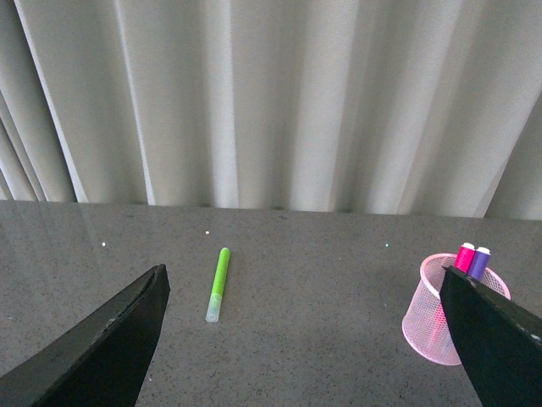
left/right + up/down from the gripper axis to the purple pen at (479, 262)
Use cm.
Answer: 20.7 cm right and 15.2 cm down
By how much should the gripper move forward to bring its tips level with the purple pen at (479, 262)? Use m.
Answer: Approximately 0.193 m
